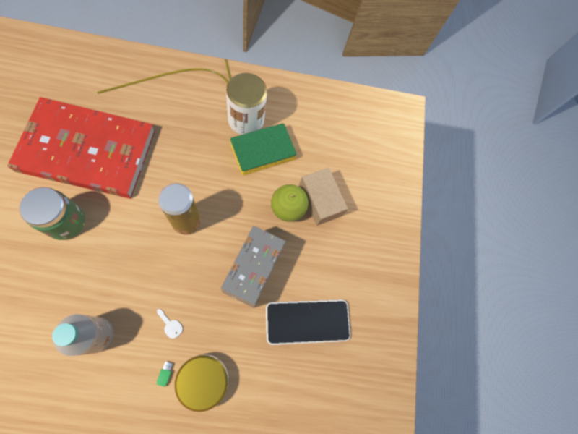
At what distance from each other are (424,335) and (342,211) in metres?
0.858

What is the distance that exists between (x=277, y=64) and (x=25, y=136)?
1.121 meters

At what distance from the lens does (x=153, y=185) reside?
29.66 inches

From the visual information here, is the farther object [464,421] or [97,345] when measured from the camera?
[464,421]

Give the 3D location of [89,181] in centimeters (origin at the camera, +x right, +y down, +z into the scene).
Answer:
(-36.3, -6.5, 71.5)

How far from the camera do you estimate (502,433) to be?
4.310 feet

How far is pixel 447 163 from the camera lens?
1592 mm

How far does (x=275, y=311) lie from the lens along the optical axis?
2.308 feet

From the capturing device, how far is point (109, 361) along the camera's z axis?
65.7cm

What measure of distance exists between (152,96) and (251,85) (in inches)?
9.08

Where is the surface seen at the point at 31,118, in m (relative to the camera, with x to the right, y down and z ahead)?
(-0.483, -0.185, 0.737)

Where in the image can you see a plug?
(165, 375)

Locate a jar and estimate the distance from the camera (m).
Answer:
(52,213), 0.623 m

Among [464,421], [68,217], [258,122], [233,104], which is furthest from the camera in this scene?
[464,421]

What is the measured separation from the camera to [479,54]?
1775mm

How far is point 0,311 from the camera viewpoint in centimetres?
65.9

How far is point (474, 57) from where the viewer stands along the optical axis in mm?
1767

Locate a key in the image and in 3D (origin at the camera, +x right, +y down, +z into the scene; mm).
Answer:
(170, 325), at (-205, 188, 681)

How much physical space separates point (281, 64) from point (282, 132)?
0.969 meters

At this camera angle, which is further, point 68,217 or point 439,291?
point 439,291
